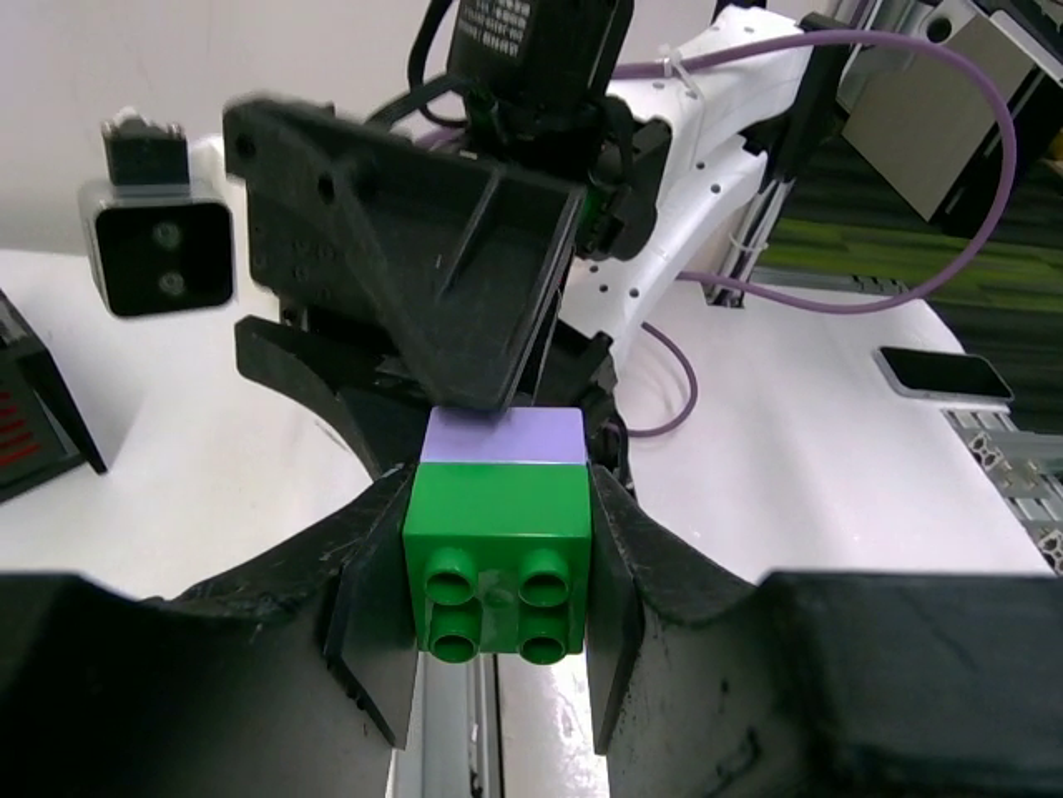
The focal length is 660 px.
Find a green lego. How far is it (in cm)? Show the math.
Position in the image: (500, 519)
Opposite edges: (495, 651), (498, 464)
Size in the image = √((498 − 495)² + (651 − 464)²) = 187 px
Real size ≈ 3.4 cm
Distance from the camera = focal length × real size ÷ size in the image = 660 × 3.4 ÷ 187 = 12.0 cm
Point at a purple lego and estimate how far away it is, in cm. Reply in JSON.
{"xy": [502, 438], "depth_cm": 13.1}
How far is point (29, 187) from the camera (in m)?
0.658
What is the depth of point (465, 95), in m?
0.238
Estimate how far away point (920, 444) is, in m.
0.670
